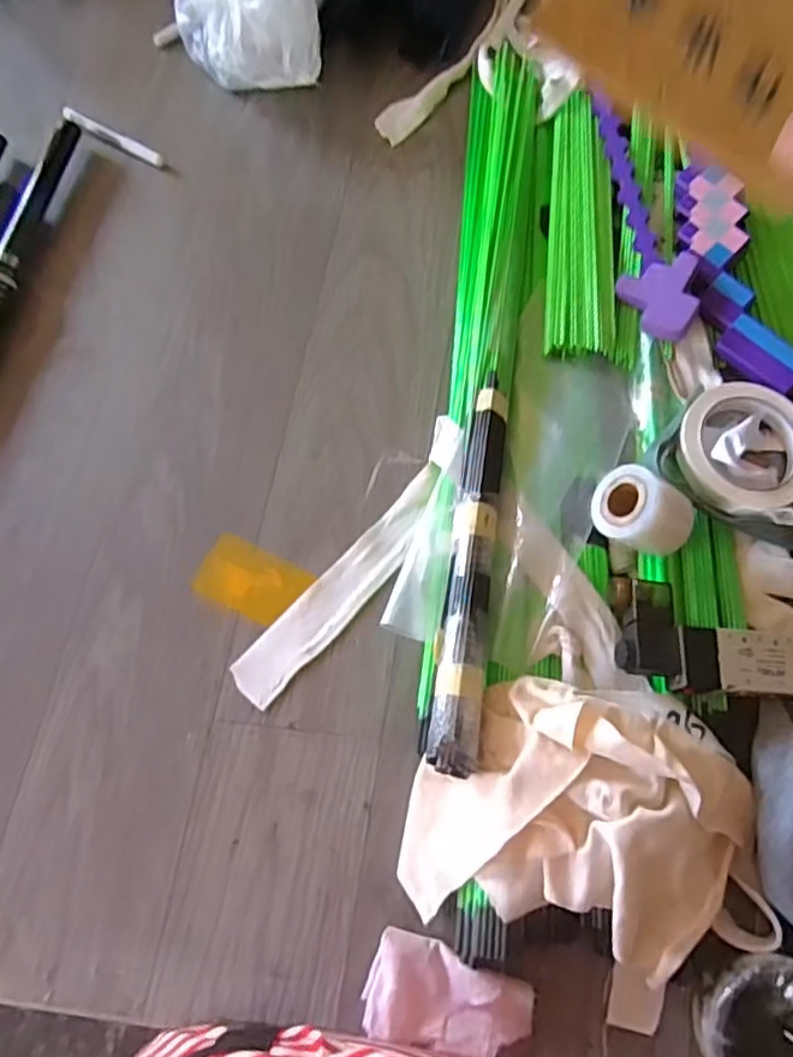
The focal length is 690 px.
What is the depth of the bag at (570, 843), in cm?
42.7
